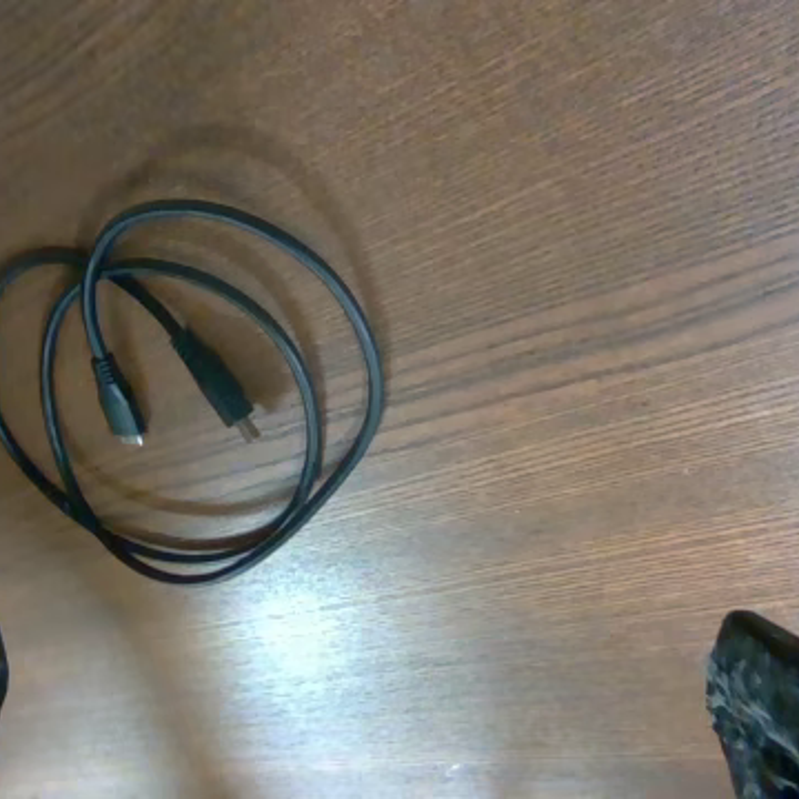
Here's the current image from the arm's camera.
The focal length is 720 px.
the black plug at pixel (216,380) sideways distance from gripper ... 5.6 cm to the left
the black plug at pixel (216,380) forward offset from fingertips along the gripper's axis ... 19.1 cm
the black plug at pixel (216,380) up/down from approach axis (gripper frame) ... 4.2 cm down
